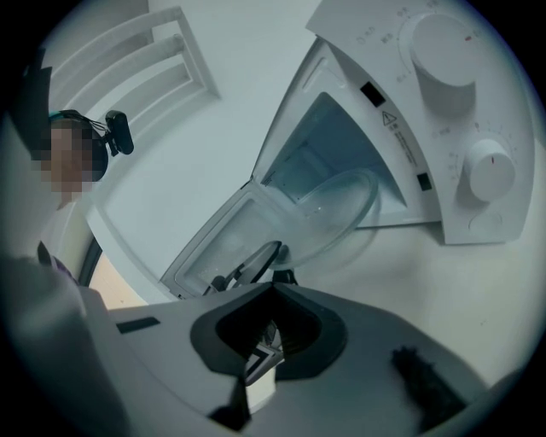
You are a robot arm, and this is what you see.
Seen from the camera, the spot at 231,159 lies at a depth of 23.1 in.
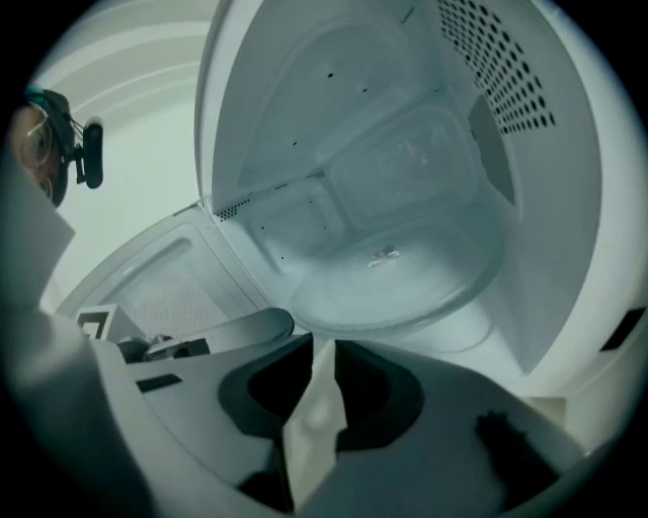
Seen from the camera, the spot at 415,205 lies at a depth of 9.6 in.
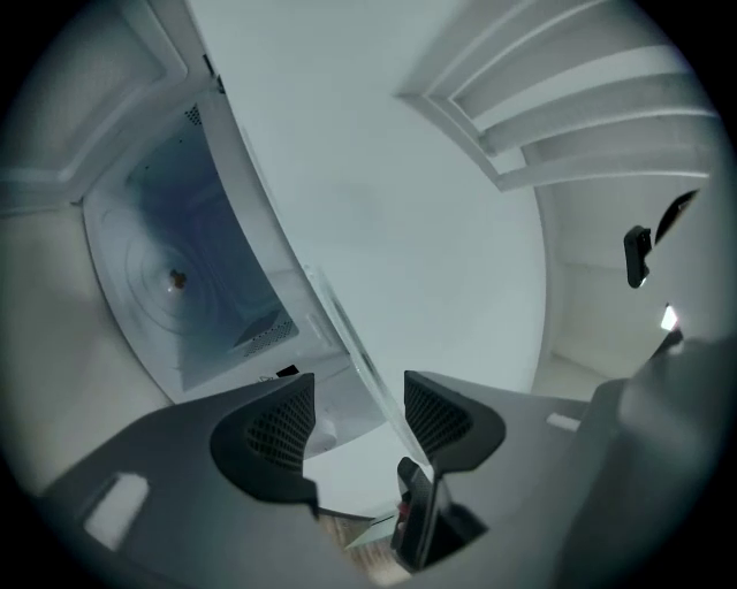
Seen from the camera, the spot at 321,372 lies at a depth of 6.5 in.
